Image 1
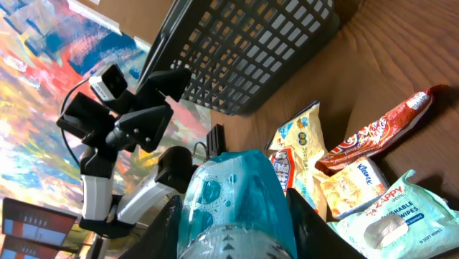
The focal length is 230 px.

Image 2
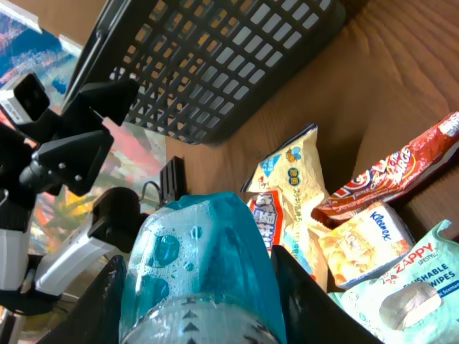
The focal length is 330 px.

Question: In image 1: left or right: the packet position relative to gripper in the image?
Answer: Right.

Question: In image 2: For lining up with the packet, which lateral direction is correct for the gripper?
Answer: Right.

